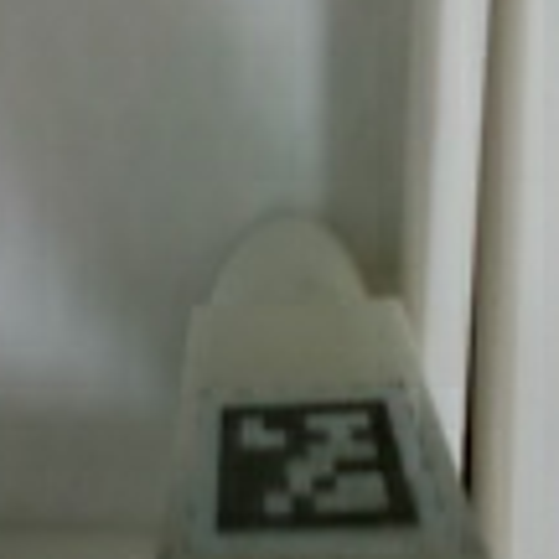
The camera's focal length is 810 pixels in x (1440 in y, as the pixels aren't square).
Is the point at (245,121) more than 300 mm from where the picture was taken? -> nope
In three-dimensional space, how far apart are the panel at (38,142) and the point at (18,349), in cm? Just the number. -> 2.2
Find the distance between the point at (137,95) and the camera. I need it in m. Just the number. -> 0.145
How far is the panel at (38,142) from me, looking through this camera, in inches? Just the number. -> 5.7
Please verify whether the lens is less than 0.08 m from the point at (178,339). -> nope
